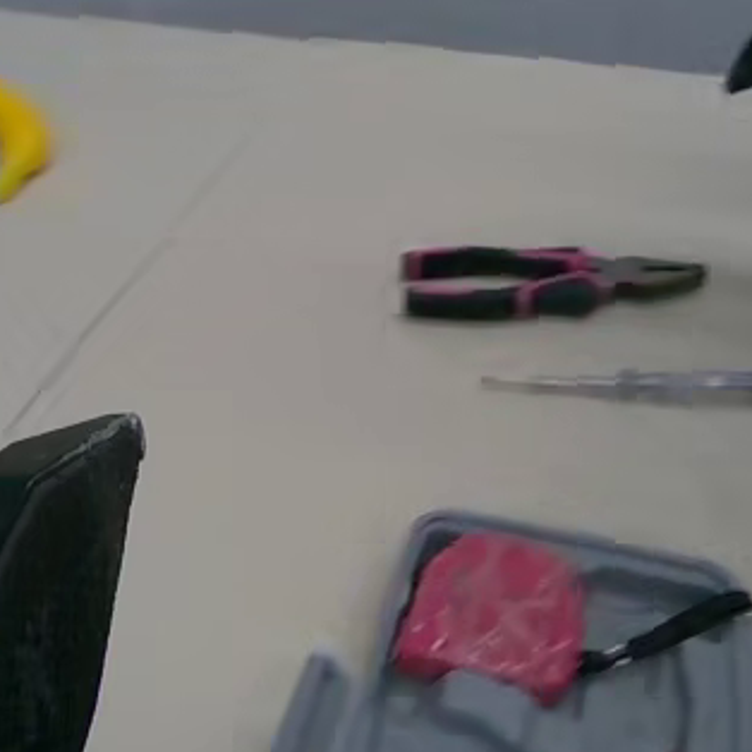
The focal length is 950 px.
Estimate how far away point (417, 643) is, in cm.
30.9
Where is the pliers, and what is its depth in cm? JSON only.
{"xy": [568, 281], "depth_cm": 47.2}
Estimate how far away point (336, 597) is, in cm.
34.5
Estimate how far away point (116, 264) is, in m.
0.516
